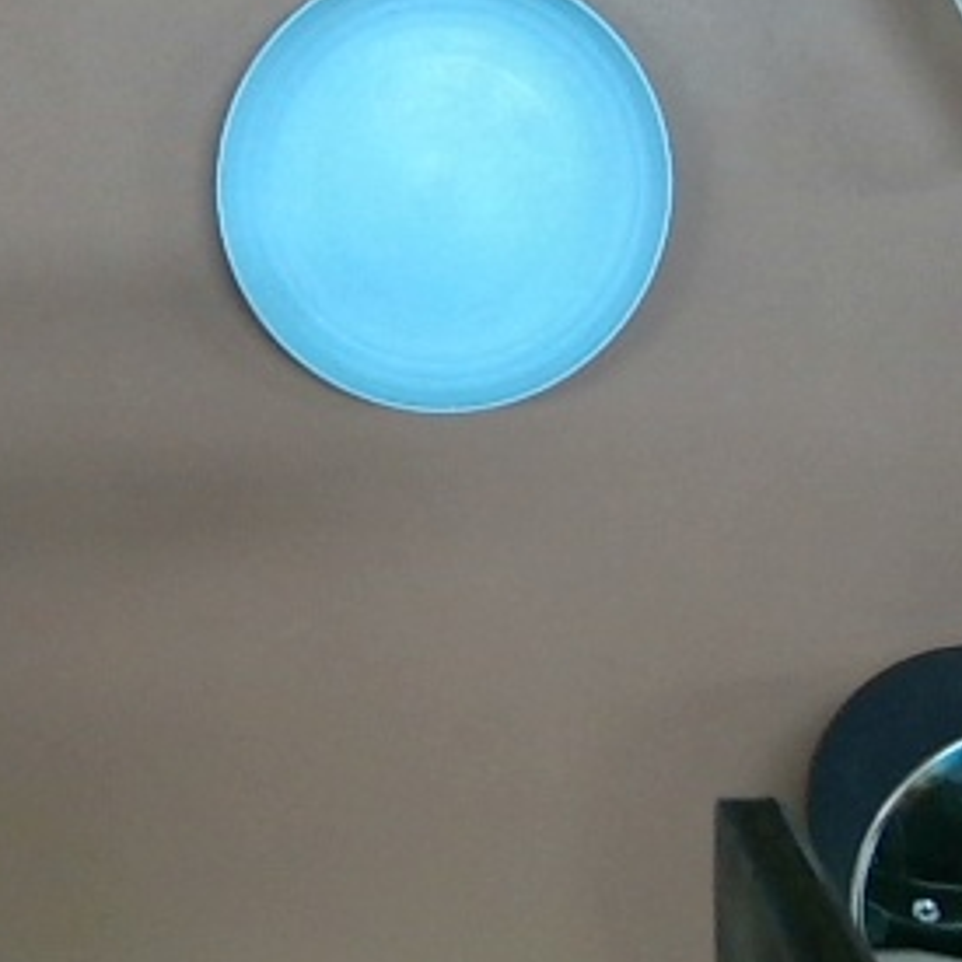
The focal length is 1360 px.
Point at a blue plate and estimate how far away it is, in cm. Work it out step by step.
Pixel: (446, 180)
Edges: (215, 187), (673, 187)
Apparent span = 673 - 215 = 458 px
Real span ≈ 20.5 cm
Distance from the camera = focal length · real span / apparent span = 1360 · 20.5 / 458 = 60.9 cm
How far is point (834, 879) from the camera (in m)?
0.624
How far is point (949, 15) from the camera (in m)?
0.606
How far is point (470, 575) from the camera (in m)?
0.649
